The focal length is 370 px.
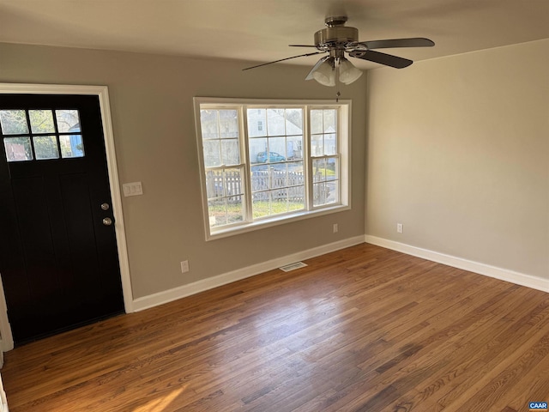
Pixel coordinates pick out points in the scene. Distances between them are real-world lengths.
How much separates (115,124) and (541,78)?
12.4ft

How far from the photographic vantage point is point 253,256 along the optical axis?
4.18m

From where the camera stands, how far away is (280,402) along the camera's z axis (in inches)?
87.9

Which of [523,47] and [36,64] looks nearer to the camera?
[36,64]

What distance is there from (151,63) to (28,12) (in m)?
1.25

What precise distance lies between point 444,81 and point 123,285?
3.89 metres

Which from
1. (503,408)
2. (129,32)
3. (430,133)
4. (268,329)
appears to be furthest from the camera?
(430,133)

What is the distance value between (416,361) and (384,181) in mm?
2699

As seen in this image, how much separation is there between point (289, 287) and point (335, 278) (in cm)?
54

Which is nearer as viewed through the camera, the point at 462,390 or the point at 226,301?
the point at 462,390

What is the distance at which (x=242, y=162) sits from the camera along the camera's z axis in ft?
13.2

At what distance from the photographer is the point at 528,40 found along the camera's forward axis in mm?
3242

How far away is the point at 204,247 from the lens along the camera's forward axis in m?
3.80

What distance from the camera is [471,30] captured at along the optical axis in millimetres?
2785

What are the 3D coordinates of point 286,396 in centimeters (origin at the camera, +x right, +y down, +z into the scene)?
(8, 118, 228)

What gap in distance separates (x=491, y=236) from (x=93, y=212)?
154 inches

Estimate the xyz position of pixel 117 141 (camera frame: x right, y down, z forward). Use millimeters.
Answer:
(-1360, -560, 3164)

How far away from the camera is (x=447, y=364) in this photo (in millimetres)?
2512

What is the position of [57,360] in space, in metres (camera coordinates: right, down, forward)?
(-1.63, 1.16, 2.76)

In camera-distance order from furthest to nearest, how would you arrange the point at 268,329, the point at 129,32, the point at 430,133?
the point at 430,133
the point at 268,329
the point at 129,32

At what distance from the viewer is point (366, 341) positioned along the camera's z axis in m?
2.82

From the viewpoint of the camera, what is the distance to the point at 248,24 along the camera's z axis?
241 centimetres

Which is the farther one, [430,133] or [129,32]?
[430,133]
